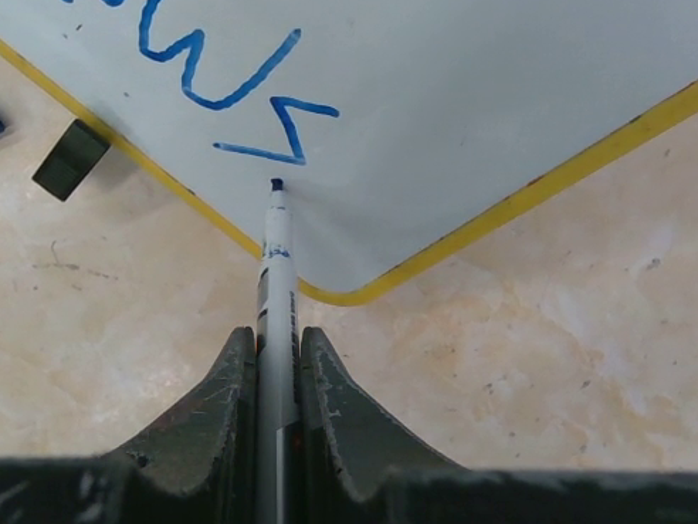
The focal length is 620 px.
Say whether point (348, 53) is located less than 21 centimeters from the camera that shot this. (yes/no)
yes

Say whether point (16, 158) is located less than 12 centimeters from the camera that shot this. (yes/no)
no

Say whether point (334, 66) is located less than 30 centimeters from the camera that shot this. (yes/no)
yes

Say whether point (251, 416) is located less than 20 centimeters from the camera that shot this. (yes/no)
yes

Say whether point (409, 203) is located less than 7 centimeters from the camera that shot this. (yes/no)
no

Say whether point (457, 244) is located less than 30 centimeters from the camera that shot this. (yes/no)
yes

